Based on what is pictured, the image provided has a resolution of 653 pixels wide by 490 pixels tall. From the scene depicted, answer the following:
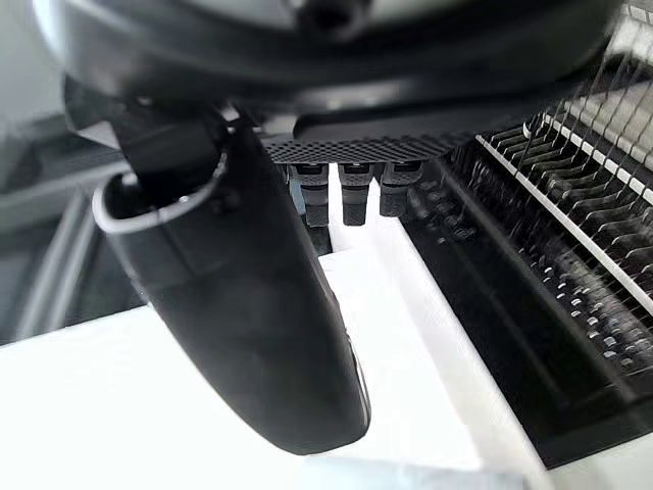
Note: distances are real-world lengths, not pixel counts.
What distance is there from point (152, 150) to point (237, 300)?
2.9 centimetres

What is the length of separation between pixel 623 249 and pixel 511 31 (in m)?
0.429

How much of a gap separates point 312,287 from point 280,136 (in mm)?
32

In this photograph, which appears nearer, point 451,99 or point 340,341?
point 451,99

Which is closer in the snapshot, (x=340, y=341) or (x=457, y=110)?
(x=457, y=110)

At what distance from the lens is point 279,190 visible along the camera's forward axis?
0.058 m

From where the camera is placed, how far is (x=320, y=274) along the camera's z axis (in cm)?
7.1

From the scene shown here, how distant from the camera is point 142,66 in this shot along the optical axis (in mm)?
43

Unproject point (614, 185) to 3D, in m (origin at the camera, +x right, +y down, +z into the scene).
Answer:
(0.359, -0.083, 0.382)

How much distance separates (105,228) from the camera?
0.048 meters

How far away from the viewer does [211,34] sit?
39 millimetres

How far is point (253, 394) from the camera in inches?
2.72

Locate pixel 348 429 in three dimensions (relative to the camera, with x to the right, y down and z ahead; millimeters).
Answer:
(5, 49, 83)

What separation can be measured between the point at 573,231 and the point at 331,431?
42.3cm

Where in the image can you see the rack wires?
[572, 205]

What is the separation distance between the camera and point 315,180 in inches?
5.58

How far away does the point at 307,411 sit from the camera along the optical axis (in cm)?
7.4

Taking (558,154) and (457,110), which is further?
(558,154)
